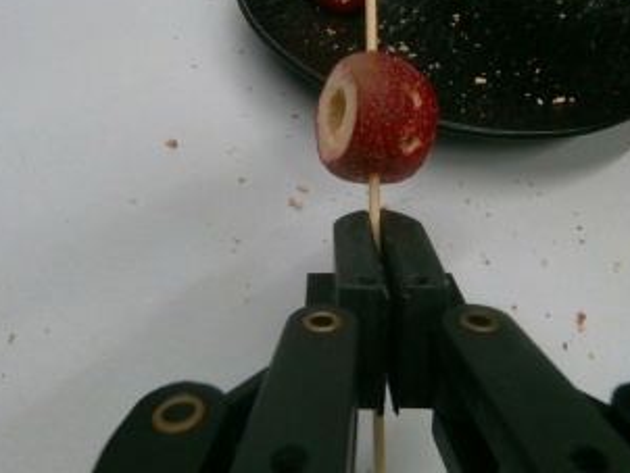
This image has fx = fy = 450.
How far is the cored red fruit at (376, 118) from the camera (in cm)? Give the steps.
True size ~ 2.2 cm
Edge pixels: (376, 53), (376, 173)
Size in pixels = 173 - 53 = 120 px
Distance from the camera = focal length * true size / size in pixels = 450 * 2.2 / 120 = 8.3 cm
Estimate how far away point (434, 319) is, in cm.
7.4
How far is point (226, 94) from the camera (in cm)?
19.2
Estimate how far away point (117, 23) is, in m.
0.214
